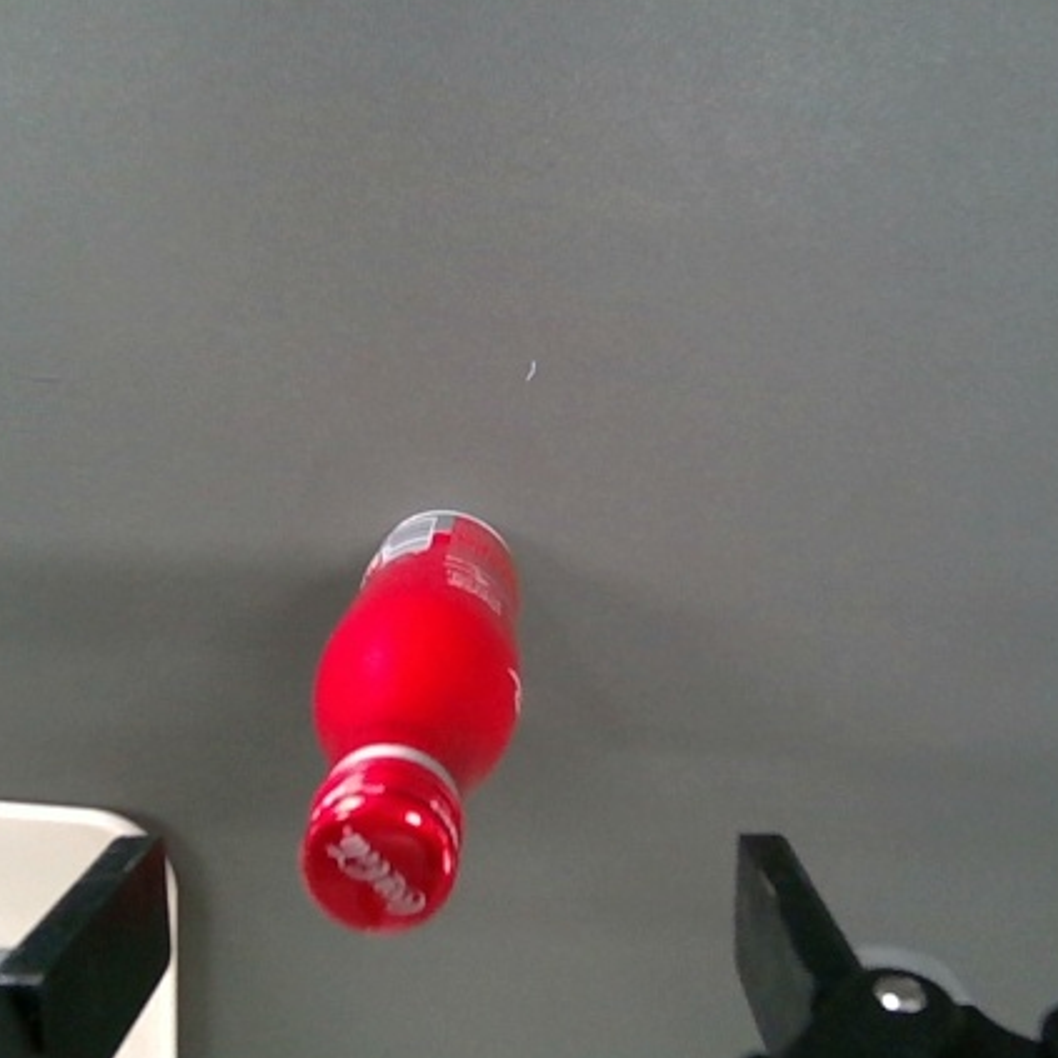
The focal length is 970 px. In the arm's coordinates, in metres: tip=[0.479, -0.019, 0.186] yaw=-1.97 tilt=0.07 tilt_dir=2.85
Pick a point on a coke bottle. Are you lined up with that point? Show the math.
Coke bottle: at (403, 721)
Where the gripper would land: (449, 779)
Gap right in the picture ≈ -0.010 m
Gap up in the picture ≈ 0.005 m
Picture right, in the arm's axes = (cos(yaw), sin(yaw)) = (cos(-1.97), sin(-1.97)) = (-0.389, -0.921)
Picture up, in the arm's axes = (-sin(yaw), cos(yaw)) = (0.921, -0.389)
Move = gap right × picture right + gap up × picture up = -0.010 × (-0.389, -0.921) + 0.005 × (0.921, -0.389) = (0.008, 0.007) m
Target = tip + move = (0.479, -0.019) + (0.008, 0.007) = (0.487, -0.012) m
Length of the move = √(0.008² + 0.007²) = 0.011 m
Lined up (within 0.02 m)? 0.011 < 0.02, so yes
